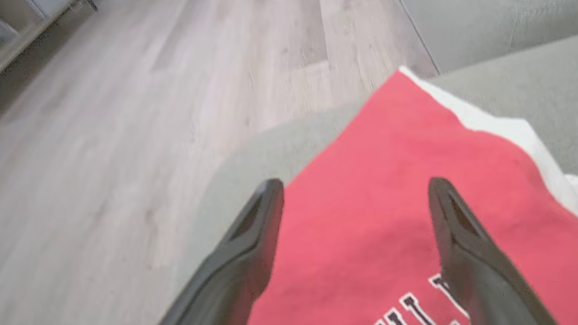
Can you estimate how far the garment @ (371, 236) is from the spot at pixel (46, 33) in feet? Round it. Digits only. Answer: 10
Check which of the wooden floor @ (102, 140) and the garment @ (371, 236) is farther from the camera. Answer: wooden floor
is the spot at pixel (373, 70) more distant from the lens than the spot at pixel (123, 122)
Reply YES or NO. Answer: NO
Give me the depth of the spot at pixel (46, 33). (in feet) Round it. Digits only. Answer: 9
